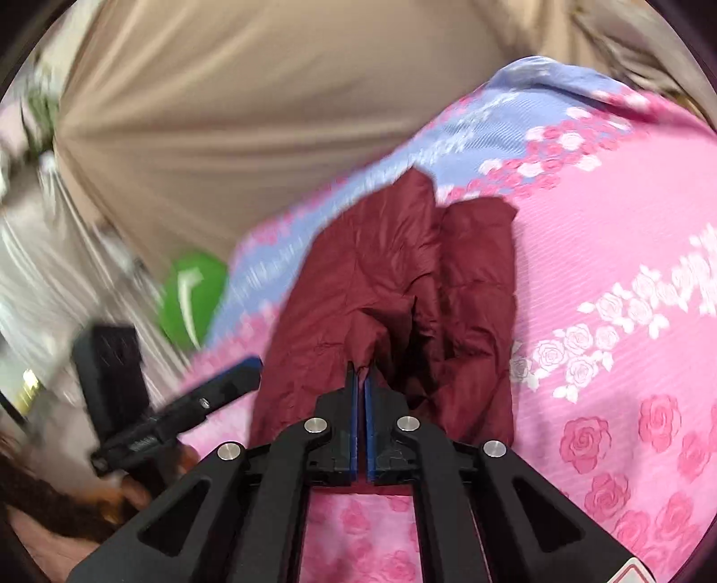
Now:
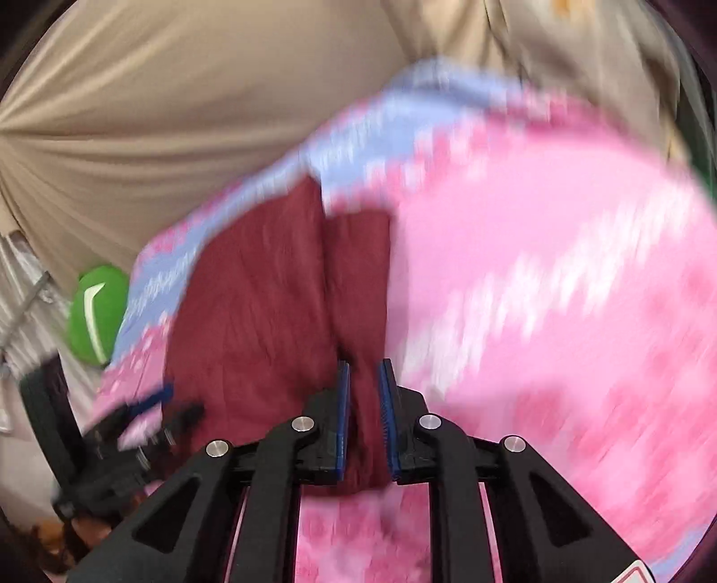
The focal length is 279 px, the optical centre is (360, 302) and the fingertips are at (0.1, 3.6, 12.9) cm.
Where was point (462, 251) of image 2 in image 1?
[586, 248]
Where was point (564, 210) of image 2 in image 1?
[680, 207]
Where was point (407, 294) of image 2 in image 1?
[529, 292]
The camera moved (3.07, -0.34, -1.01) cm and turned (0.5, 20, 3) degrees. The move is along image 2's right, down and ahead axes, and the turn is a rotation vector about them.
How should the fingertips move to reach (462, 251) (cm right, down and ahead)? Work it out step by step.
In image 1: (586, 248)
Lens distortion: too large to triangulate
Estimated depth ≈ 25.8 cm
Right of the camera ≈ 10.0 cm
Down from the camera ≈ -5.1 cm
Offset = (right, down, depth) − fingertips = (10.0, -5.1, 25.8) − (0.1, 3.6, 12.9) = (9.9, -8.7, 12.9) cm
Between the fingers? no
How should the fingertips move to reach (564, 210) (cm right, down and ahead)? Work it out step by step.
In image 1: (680, 207)
Lens distortion: too large to triangulate
Estimated depth ≈ 21.8 cm
Right of the camera ≈ 21.0 cm
Down from the camera ≈ -9.5 cm
Offset = (right, down, depth) − fingertips = (21.0, -9.5, 21.8) − (0.1, 3.6, 12.9) = (20.9, -13.1, 8.9) cm
Between the fingers? no
